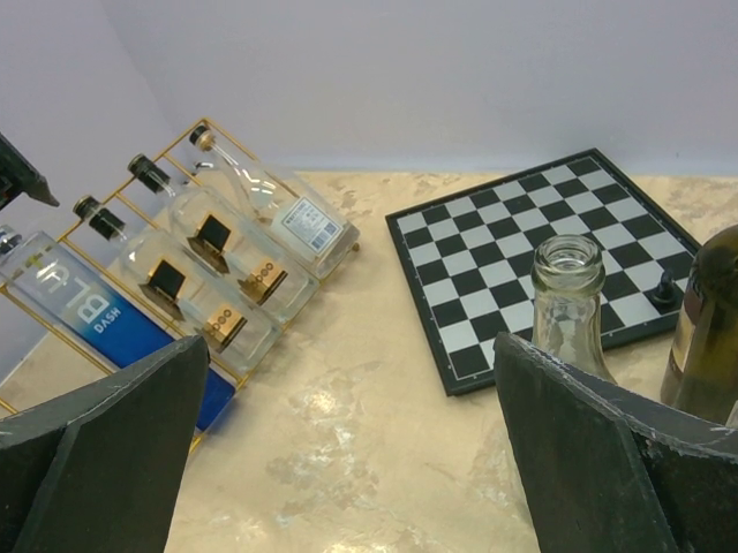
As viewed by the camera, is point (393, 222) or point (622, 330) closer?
point (622, 330)

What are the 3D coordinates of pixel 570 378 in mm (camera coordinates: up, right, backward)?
(-21, 41, -103)

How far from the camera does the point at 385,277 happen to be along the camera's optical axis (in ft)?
2.233

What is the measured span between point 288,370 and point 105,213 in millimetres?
285

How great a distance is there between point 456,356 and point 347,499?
183 millimetres

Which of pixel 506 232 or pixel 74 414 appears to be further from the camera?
pixel 506 232

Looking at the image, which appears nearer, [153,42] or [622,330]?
[622,330]

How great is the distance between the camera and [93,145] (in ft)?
2.957

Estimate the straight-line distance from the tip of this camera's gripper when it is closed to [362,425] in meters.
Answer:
0.409

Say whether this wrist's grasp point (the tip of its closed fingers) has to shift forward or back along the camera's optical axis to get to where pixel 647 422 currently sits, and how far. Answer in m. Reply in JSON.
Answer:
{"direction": "back", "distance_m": 0.067}

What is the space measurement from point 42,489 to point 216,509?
1.638ft

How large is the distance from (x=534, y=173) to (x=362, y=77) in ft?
0.992

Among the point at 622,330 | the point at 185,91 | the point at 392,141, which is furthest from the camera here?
the point at 185,91

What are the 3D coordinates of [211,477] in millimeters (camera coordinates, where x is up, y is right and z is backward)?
(-220, -172, -536)

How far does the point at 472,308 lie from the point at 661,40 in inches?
15.26

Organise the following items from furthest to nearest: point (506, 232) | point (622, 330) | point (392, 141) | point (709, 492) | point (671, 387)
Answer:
point (392, 141)
point (506, 232)
point (622, 330)
point (671, 387)
point (709, 492)

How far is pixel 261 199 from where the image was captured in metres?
0.637

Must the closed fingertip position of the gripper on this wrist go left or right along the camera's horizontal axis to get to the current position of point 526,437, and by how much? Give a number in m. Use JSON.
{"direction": "right", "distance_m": 0.045}

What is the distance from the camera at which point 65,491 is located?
76 millimetres

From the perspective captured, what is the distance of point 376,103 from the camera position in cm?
80.8

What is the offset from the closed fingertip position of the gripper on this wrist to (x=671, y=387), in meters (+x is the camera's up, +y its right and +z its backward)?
(-0.066, 0.262, -0.278)

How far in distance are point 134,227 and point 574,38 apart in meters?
0.600

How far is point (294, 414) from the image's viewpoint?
566 millimetres

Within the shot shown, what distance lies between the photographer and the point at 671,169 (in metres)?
0.701

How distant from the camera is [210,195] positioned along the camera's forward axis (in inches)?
24.23

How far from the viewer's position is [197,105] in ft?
3.166

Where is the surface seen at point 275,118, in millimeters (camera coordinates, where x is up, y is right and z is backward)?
(289, -172, -910)
